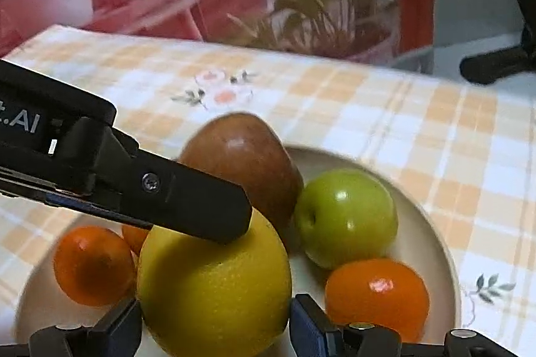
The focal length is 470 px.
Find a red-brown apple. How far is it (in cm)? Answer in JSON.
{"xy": [242, 159], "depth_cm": 20.4}
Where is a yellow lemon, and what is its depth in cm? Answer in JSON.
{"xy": [215, 296], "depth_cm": 12.7}
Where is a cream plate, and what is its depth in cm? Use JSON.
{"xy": [437, 251], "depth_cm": 18.2}
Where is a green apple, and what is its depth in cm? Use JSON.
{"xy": [346, 217], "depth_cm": 18.5}
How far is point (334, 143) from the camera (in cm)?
28.8
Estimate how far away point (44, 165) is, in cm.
8.3
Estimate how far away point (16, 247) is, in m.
0.278
